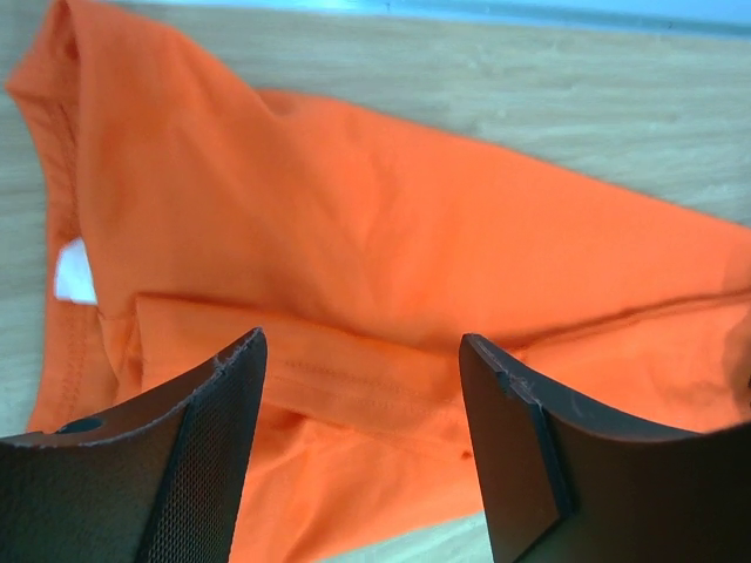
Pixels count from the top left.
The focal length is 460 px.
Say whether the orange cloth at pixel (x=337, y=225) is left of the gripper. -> Yep.
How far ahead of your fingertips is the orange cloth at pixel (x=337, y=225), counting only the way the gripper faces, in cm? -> 7cm.
